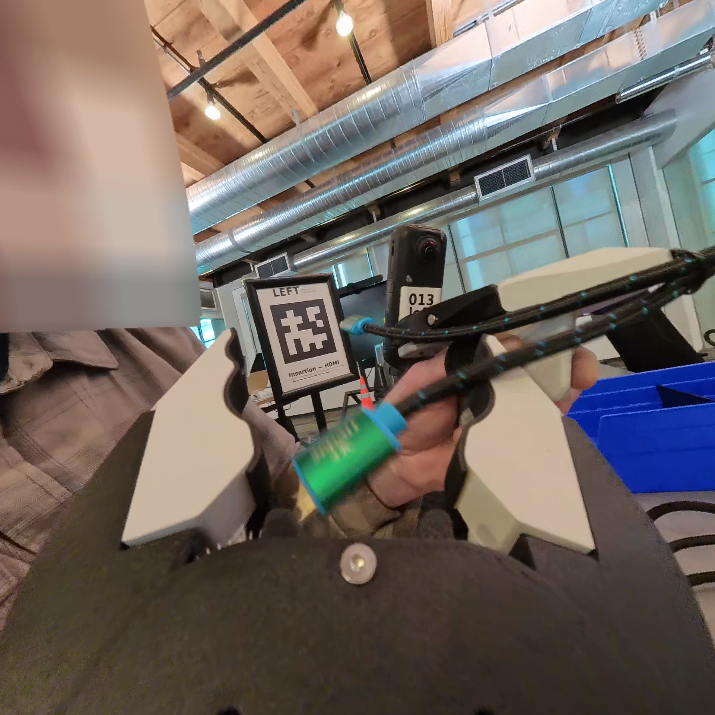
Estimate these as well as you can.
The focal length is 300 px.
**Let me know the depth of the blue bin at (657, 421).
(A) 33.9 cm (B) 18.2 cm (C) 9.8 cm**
(A) 33.9 cm

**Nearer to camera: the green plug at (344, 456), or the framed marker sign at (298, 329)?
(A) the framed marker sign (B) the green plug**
(B) the green plug

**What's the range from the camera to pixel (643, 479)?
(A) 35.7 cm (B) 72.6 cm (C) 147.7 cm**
(A) 35.7 cm

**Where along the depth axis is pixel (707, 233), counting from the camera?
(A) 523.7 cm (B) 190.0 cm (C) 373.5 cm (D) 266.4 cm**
(C) 373.5 cm

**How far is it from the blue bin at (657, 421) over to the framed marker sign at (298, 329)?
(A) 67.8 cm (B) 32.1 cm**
(A) 67.8 cm

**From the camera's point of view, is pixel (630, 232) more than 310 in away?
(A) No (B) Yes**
(A) No

